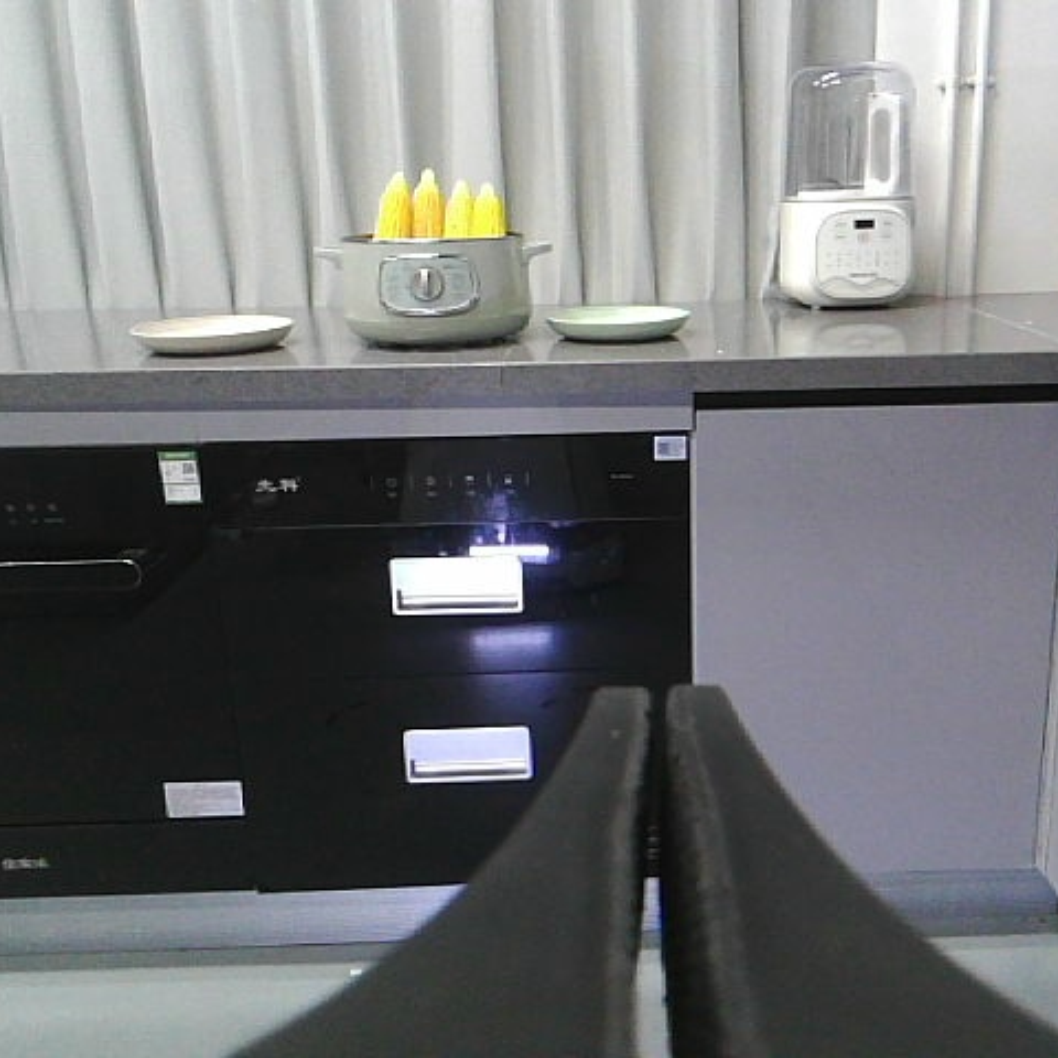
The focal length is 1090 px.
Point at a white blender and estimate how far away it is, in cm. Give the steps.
Location: (849, 208)
Opposite edges: (846, 67), (846, 305)
Span in pixels = 305 - 67 = 238 px
Physical span ≈ 35.8 cm
Depth = focal length · physical span / span in pixels = 1090 · 35.8 / 238 = 164.0 cm
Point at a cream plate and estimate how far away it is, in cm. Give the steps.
Location: (589, 320)
Opposite edges: (547, 322), (684, 322)
Span in pixels = 684 - 547 = 137 px
Physical span ≈ 18.3 cm
Depth = focal length · physical span / span in pixels = 1090 · 18.3 / 137 = 145.6 cm
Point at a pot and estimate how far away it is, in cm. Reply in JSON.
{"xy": [413, 292], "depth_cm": 141.1}
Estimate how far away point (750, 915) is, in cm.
7.5
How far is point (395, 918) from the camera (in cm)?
150.7
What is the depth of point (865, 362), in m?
1.292
